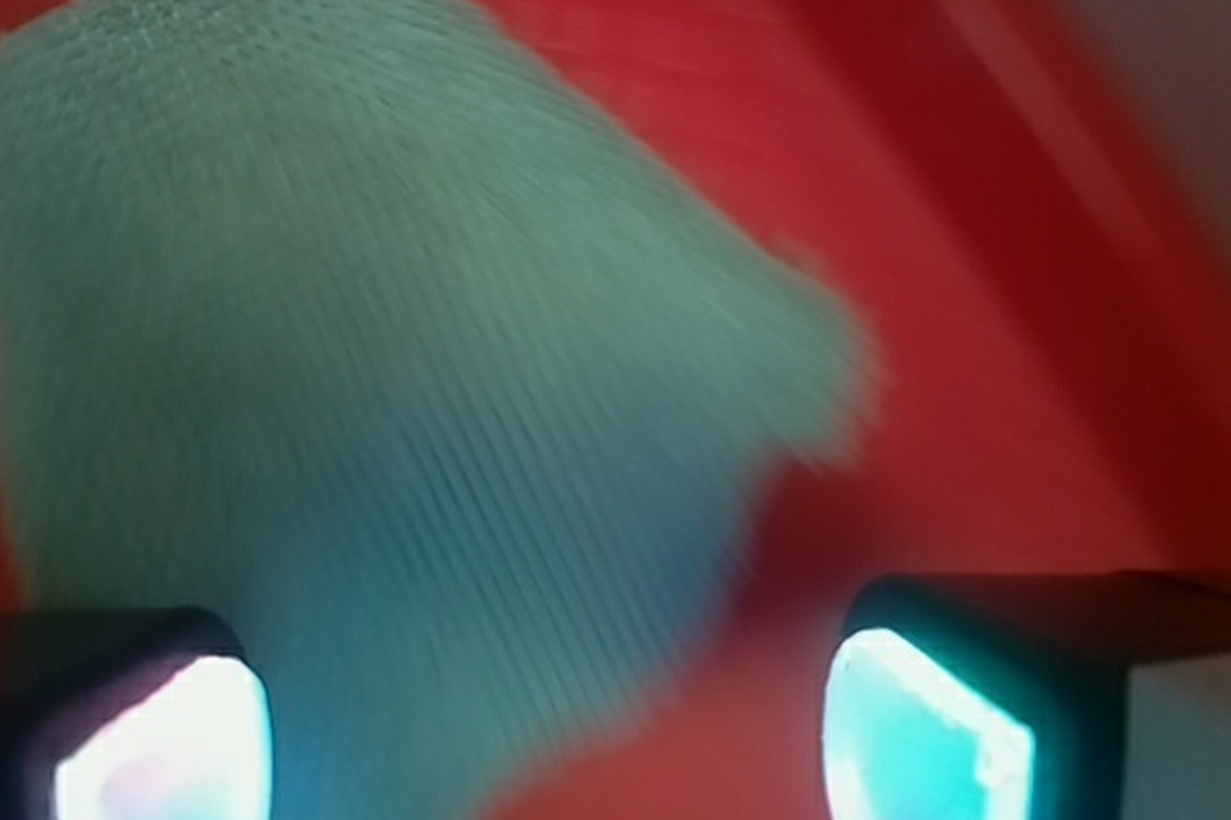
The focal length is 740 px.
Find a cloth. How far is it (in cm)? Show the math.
Location: (390, 379)
Endpoints: (78, 1), (628, 704)
Span in the image = √((628 - 78)² + (704 - 1)²) = 893 px
True span ≈ 11.7 cm
Depth = focal length · true span / span in the image = 740 · 11.7 / 893 = 9.7 cm
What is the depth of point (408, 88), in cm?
9.4
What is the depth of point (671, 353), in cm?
9.6
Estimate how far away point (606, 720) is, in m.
0.096
